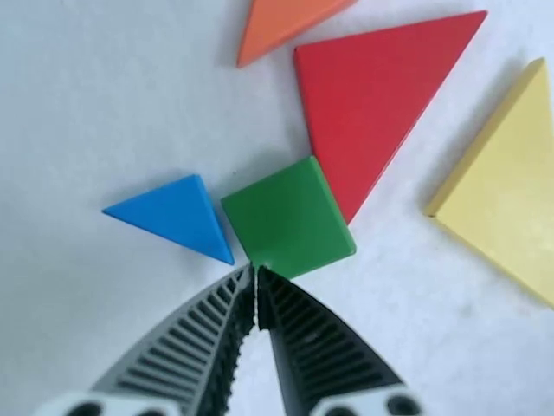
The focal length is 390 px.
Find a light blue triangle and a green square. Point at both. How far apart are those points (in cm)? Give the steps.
Light blue triangle: at (173, 217), depth: about 12.8 cm
Green square: at (290, 217), depth: about 12.6 cm
Offset in the image plane: about 3.8 cm
Depth offset = 12.8 - 12.6 = 0.2 cm
Straight-line distance = sqrt(offset in the image plane^2 + depth offset^2) = sqrt(3.8^2 + 0.2^2) = 3.8 cm
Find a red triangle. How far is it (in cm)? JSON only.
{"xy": [372, 95], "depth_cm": 12.8}
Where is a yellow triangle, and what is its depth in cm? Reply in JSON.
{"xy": [506, 204], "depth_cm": 13.3}
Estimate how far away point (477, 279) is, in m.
0.144
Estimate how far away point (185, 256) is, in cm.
13.7
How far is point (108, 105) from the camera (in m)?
0.129
